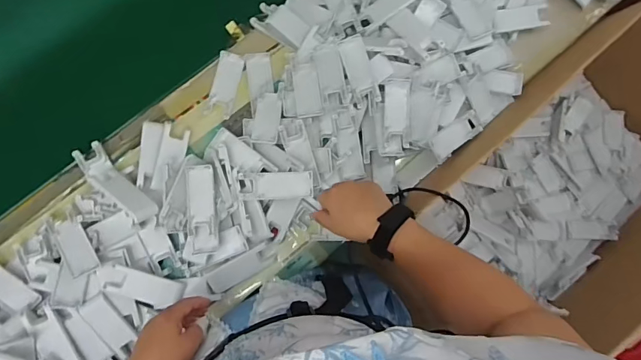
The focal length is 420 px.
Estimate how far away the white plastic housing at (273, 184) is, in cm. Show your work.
Opposite edges: (242, 192), (313, 190)
Actual size ≈ 10.2 cm
Size in the image = √((313 − 242)² + (192 − 190)²) = 71 px
Depth = focal length × actual size / size in the image = 420 × 10.2 / 71 = 60.3 cm
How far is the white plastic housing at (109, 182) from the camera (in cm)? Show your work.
Opposite edges: (76, 150), (142, 222)
Actual size ≈ 14.0 cm
Size in the image = √((142 − 76)² + (222 − 150)²) = 98 px
Depth = focal length × actual size / size in the image = 420 × 14.0 / 98 = 60.0 cm
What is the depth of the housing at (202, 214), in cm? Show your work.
Opposite edges: (198, 165), (205, 253)
Actual size ≈ 12.8 cm
Size in the image = √((205 − 198)² + (253 − 165)²) = 88 px
Depth = focal length × actual size / size in the image = 420 × 12.8 / 88 = 61.1 cm
